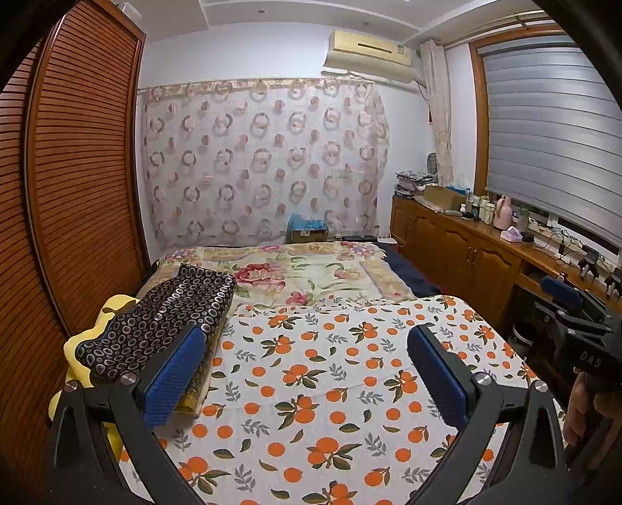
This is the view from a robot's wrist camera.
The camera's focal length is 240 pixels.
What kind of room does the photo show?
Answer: It shows a bedroom with a bed and wooden cabinets along one side.
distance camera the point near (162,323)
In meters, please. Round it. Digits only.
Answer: 0.3
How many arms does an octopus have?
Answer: Eight arms
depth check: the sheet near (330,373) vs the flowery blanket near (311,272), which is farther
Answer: flowery blanket
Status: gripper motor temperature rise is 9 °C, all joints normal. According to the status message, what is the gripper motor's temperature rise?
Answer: 9 °C
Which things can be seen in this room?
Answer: There is a bed with patterned covers, a curtain, an air conditioner, a window blind, wooden cabinets and a louvered wooden door.
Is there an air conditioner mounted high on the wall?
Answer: Yes, there is.
